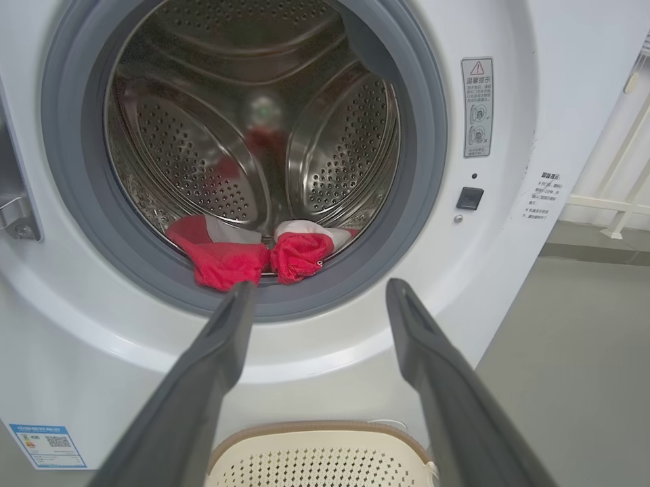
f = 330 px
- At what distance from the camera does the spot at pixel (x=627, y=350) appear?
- Close to 947 mm.
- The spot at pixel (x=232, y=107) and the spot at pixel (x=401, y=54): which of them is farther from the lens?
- The spot at pixel (x=232, y=107) lies farther out.
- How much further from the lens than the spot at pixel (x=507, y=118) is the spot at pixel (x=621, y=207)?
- Around 1248 mm, I think.
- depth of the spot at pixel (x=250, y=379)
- Depth: 396 mm.
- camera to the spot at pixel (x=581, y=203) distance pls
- Approximately 1547 mm.
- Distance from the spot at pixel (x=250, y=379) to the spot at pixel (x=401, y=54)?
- They're about 375 mm apart.
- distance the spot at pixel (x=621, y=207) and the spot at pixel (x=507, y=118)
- Somewhere around 1766 mm.
